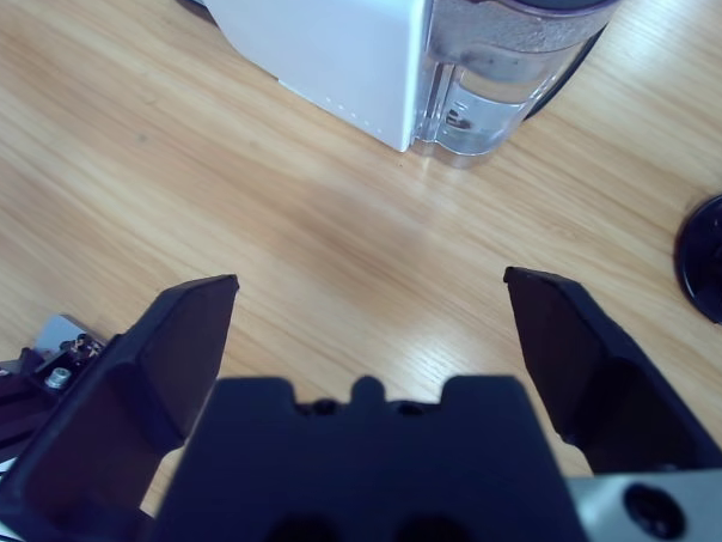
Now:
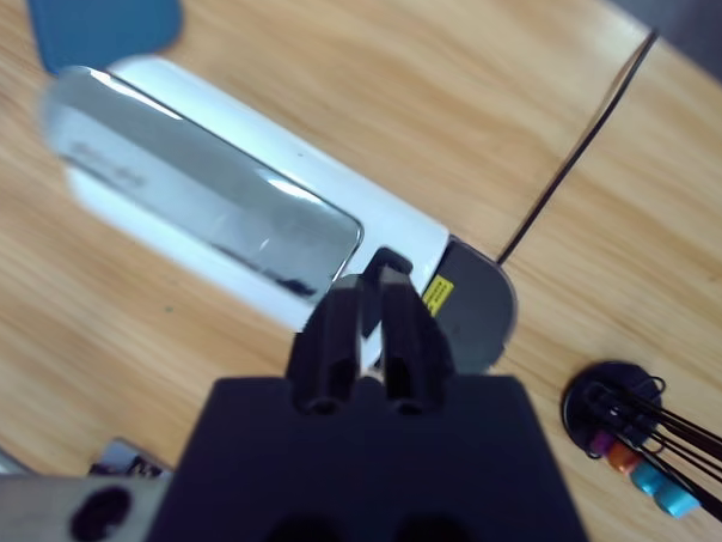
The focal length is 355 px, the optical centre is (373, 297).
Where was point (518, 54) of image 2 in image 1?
out of view
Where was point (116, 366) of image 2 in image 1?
[71, 217]
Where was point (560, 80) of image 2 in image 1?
out of view
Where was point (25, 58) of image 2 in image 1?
out of view
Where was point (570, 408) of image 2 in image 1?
[689, 260]
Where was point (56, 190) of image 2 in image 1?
[32, 12]
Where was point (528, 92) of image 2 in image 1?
out of view
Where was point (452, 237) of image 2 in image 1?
out of view
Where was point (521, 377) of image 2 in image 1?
[616, 219]
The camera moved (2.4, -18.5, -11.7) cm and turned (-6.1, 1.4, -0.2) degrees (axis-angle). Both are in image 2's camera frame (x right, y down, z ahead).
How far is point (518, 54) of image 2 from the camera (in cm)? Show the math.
Same point in image 1: out of view, so can't triangulate
Depth by eye ≈ 36.4 cm
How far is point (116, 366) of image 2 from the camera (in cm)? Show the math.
Same point in image 1: (71, 217)
Lens distortion: small
Corrected for the turn = (71, 217) rotated by (6.1, -1.4, 0.2) degrees = (46, 173)
Parallax in y = 173 - 366 = -193 px
Pixels from centre = 173 - 297 = -124 px
Depth = (focal length × move down - pixels from centre × move ahead) / parallax = (355 × (-18.5) - (-124) × (-11.7)) / (-193) = (-6567.5 - 1450.8) / (-193) = -8018.3 / (-193) = 41.5 cm
